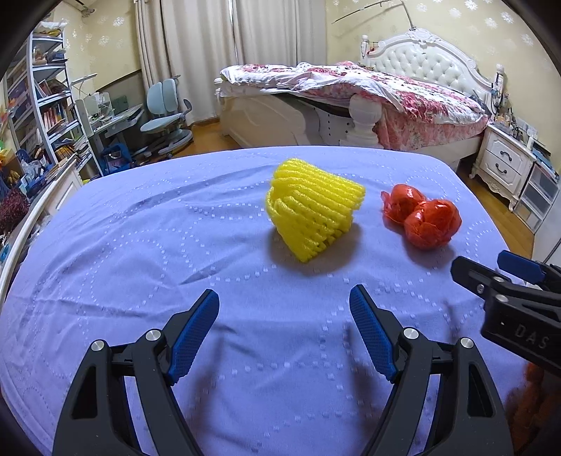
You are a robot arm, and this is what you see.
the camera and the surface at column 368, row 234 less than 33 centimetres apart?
Yes.
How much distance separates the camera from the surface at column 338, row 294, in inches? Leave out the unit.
5.5
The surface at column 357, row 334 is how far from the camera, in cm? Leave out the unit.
11.8
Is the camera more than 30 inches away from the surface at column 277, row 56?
Yes.
